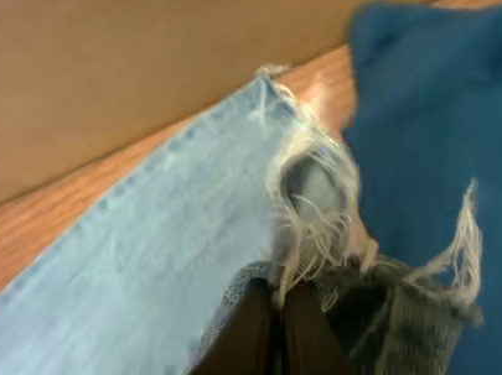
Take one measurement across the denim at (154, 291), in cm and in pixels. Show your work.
Physical span ≈ 13.4 cm
Opposite edges: (83, 215), (199, 340)
Apparent span = √((199 - 83)² + (340 - 215)²) = 171 px
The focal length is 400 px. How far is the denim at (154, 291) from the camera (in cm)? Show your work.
Distance = focal length · physical span / apparent span = 400 · 13.4 / 171 = 31.3 cm
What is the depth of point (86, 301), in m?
0.300
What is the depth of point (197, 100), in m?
0.325
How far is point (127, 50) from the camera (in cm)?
24.3
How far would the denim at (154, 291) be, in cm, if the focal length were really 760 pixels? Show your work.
Distance = focal length · physical span / apparent span = 760 · 13.4 / 171 = 59.6 cm
